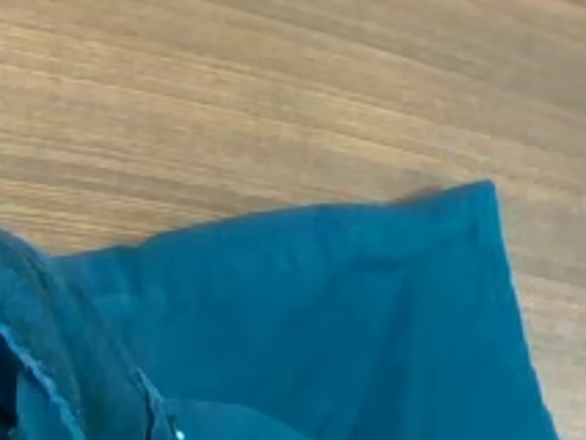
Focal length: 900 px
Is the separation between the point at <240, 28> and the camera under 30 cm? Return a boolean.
false
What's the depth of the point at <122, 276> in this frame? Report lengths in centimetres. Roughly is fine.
~41 cm
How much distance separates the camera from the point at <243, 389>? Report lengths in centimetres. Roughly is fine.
~42 cm
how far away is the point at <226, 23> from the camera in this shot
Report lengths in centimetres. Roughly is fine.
~52 cm
